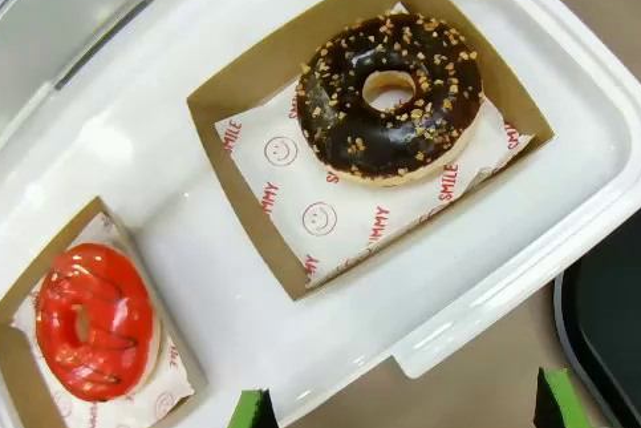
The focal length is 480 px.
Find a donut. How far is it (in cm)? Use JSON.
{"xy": [385, 148], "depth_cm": 21.2}
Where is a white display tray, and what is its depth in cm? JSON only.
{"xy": [110, 136], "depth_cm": 28.5}
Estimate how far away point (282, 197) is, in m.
0.253
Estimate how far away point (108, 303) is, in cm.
22.6
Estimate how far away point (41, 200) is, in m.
0.291
